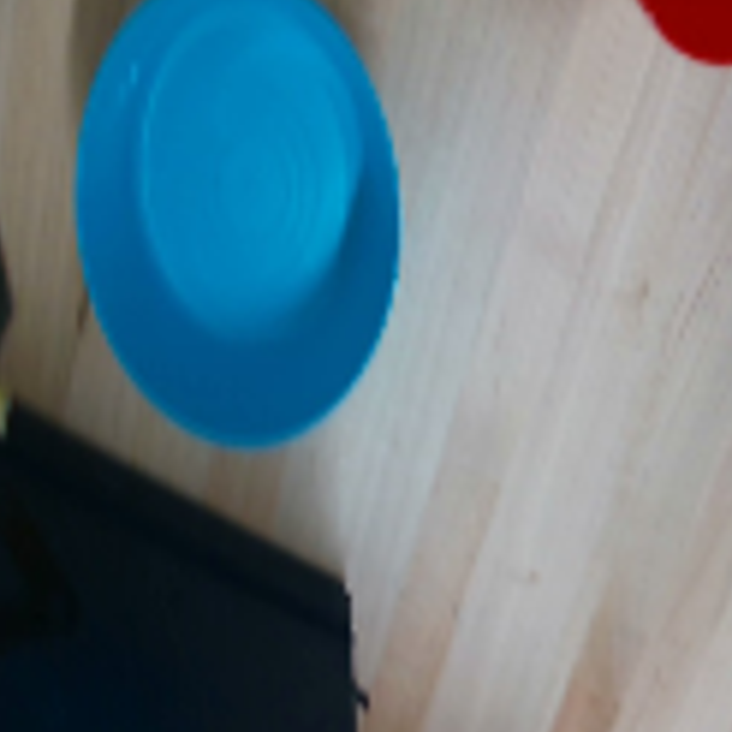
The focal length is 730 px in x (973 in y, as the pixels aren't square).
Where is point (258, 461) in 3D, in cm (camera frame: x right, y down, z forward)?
(-5.1, 3.4, 34.8)

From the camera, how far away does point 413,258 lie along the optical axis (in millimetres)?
319

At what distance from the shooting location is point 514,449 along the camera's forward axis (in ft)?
1.150

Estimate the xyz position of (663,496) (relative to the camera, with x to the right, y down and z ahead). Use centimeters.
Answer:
(14.5, 4.8, 36.1)

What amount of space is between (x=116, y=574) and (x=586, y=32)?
0.800ft

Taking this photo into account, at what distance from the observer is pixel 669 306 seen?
329 millimetres

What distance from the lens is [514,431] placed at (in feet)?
1.140

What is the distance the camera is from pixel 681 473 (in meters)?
0.357

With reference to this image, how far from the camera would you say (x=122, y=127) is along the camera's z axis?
0.285 meters

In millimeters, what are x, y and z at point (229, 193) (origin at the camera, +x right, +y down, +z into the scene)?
(-57, -53, 304)

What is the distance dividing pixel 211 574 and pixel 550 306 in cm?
17.3

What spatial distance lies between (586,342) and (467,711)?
169 mm

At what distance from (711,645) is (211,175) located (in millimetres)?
311

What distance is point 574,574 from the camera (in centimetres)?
37.4

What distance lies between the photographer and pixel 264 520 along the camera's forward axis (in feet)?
1.177

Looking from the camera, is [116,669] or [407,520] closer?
[116,669]

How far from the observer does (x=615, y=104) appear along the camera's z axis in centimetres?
30.0

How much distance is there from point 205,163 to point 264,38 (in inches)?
1.76

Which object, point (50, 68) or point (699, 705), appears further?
point (699, 705)

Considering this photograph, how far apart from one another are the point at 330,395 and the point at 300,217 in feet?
0.192
